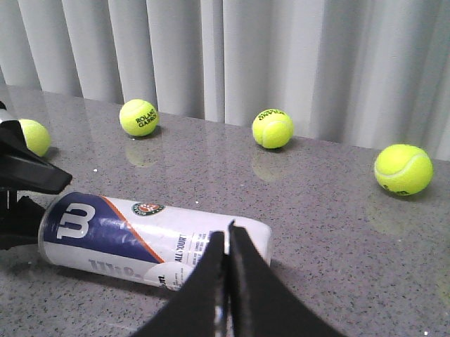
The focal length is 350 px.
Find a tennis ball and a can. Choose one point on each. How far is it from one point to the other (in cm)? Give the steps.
Tennis ball: pixel (272, 126), depth ≈ 56.1 cm
Can: pixel (150, 243), depth ≈ 29.2 cm
Offset across the image ≈ 18.8 cm
Depth offset = 56.1 - 29.2 = 26.9 cm
Distance = √(offset across the image² + depth offset²) = √(18.8² + 26.9²) = 32.8 cm
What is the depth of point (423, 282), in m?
0.338
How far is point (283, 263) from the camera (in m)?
0.361
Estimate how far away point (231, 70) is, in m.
0.638
